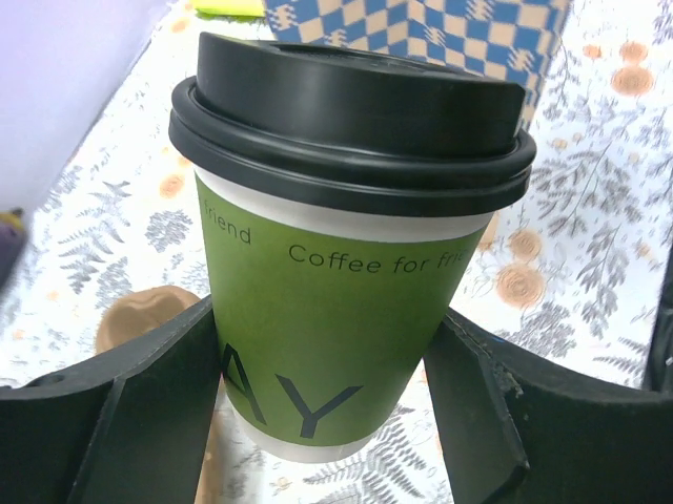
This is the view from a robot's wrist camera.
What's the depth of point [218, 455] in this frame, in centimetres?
The camera is 38.1 centimetres from point [218, 455].
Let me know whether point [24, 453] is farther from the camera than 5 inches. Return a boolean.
False
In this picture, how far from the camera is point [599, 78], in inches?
It's 17.3 inches away.
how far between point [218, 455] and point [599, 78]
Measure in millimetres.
About 550 millimetres apart.
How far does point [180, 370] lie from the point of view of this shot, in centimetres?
Estimated at 10.0 centimetres.
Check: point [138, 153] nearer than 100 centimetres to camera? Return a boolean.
True
